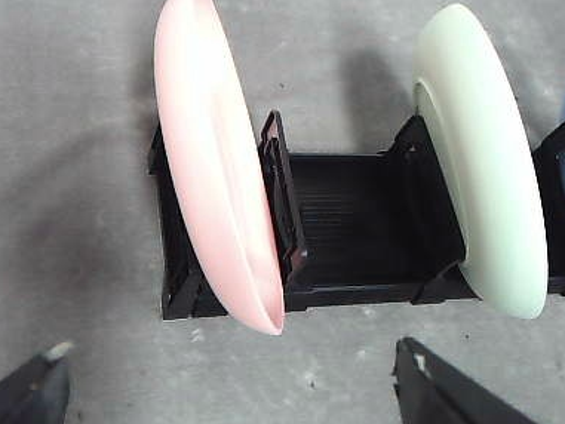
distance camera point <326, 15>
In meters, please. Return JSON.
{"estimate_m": 0.598}
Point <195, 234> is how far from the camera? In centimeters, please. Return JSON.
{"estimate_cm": 29.3}
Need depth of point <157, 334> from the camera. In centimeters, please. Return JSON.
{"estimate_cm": 41.8}
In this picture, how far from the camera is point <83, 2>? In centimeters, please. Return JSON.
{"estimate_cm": 52.0}
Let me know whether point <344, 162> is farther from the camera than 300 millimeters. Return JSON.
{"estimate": true}
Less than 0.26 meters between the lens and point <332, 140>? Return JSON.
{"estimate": false}
